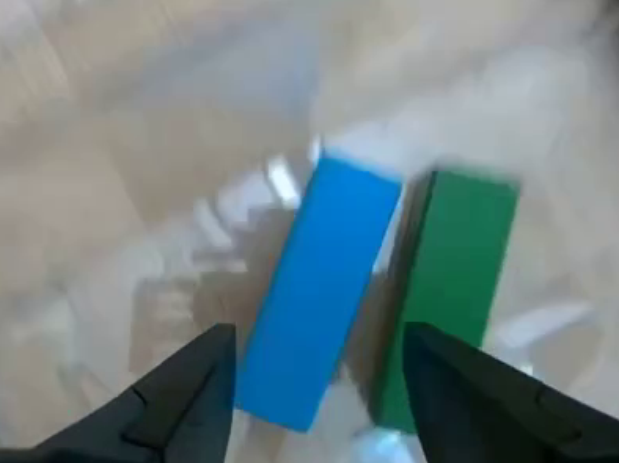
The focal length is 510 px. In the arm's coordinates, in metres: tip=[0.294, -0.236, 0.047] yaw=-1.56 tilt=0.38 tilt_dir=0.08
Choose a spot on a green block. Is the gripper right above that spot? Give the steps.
Green block: at (448, 291)
Spot straight below the gripper: (315, 324)
Error right in the image ≈ 0.035 m
Error up in the image ≈ 0.010 m
Image right, in the arm's axes = (cos(yaw), sin(yaw)) = (cos(-1.56), sin(-1.56)) = (0.011, -1.000)
Image up, in the arm's axes = (-sin(yaw), cos(yaw)) = (1.000, 0.011)
Move = error right × image right + error up × image up = 0.035 × (0.011, -1.000) + 0.010 × (1.000, 0.011) = (0.010, -0.035) m
New position = tip + move = (0.294, -0.236) + (0.010, -0.035) = (0.304, -0.271) m
Length of the move = √(0.010² + (-0.035)²) = 0.036 m
Lined up (within 0.02 m)? 0.036 ≥ 0.02, so no
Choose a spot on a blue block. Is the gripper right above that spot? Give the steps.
Blue block: at (319, 291)
Spot straight below the gripper: (315, 324)
Error right in the image ≈ 0.001 m
Error up in the image ≈ 0.009 m
Image right, in the arm's axes = (cos(yaw), sin(yaw)) = (cos(-1.56), sin(-1.56)) = (0.011, -1.000)
Image up, in the arm's axes = (-sin(yaw), cos(yaw)) = (1.000, 0.011)
Move = error right × image right + error up × image up = 0.001 × (0.011, -1.000) + 0.009 × (1.000, 0.011) = (0.009, -0.001) m
New position = tip + move = (0.294, -0.236) + (0.009, -0.001) = (0.303, -0.237) m
Length of the move = √(0.009² + (-0.001)²) = 0.009 m
Lined up (within 0.02 m)? 0.009 < 0.02, so yes
